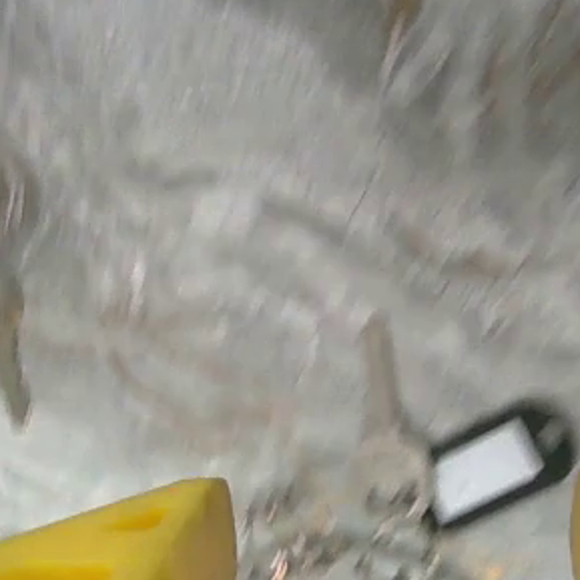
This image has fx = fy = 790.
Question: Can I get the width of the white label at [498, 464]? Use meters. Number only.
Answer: 0.015

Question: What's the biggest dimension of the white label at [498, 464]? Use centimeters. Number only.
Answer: 2.9

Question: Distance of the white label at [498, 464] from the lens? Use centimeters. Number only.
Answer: 20.3

